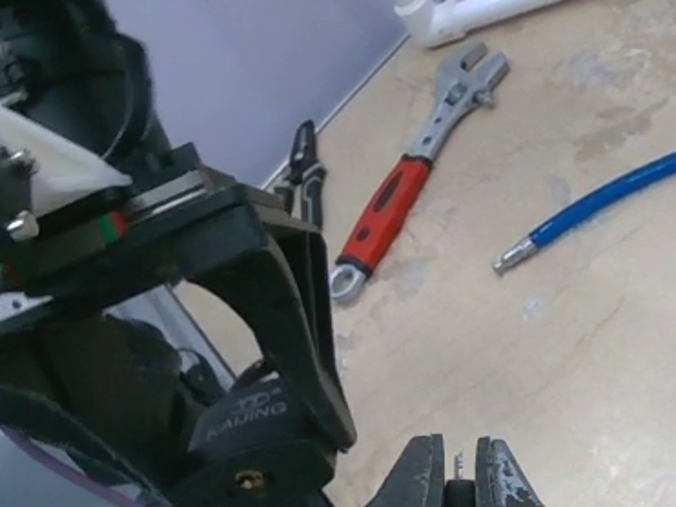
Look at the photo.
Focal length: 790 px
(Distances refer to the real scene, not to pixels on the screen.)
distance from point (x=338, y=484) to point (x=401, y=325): 11.9 centimeters.
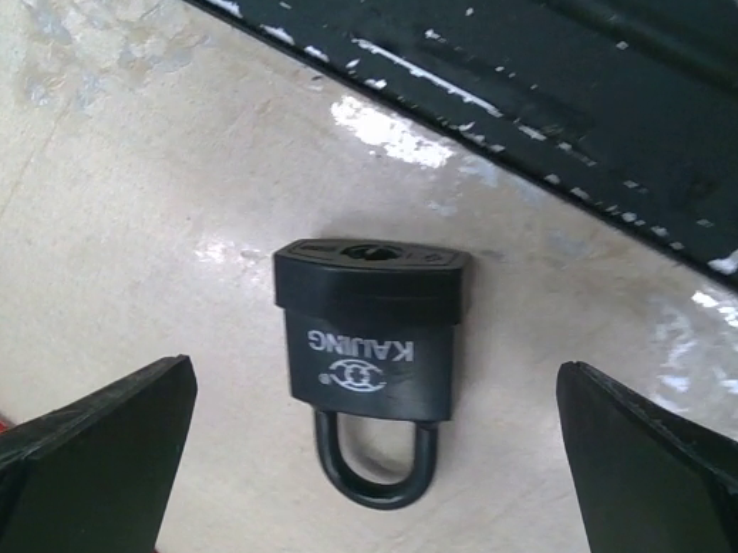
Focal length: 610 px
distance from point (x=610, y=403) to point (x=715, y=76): 9.1 centimeters.
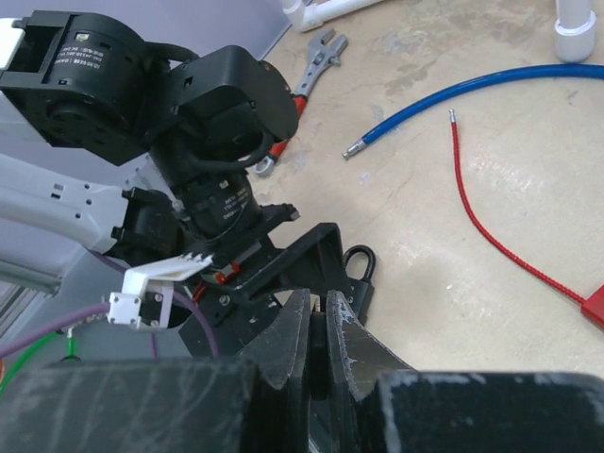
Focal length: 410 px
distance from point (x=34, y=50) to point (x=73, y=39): 3.2 centimeters.
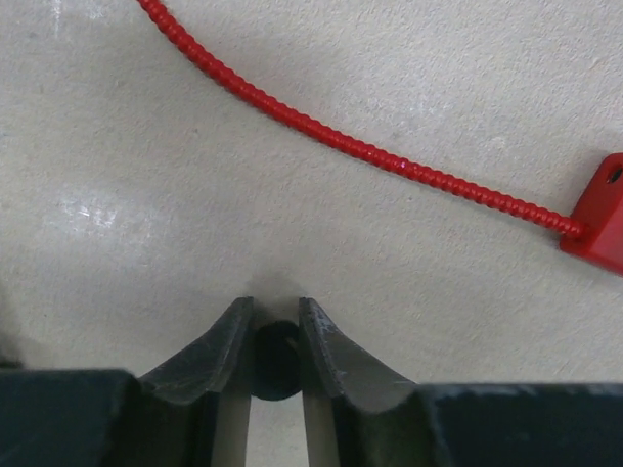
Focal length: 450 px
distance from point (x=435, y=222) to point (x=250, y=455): 11.1 centimeters.
